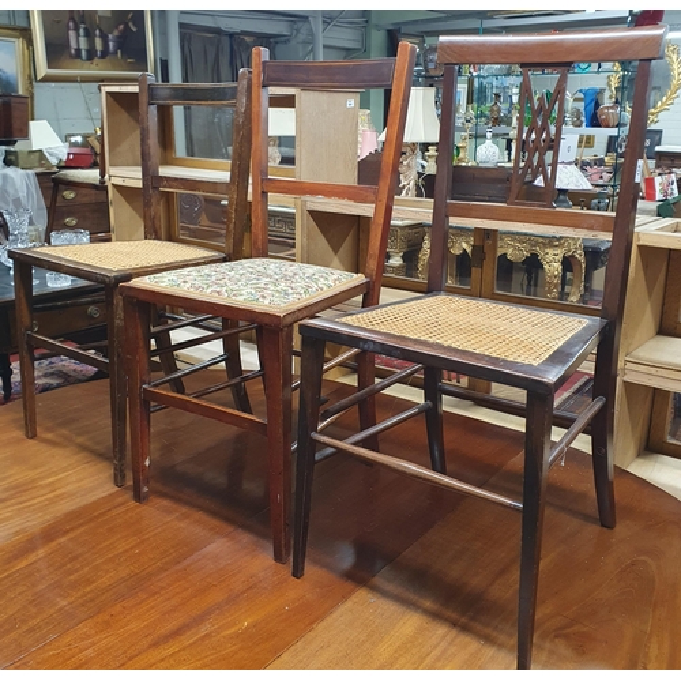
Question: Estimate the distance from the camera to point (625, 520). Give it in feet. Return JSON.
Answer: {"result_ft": 7.0}

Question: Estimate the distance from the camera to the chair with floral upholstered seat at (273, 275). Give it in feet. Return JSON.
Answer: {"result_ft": 7.0}

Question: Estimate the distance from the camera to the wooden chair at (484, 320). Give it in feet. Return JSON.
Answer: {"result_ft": 6.5}

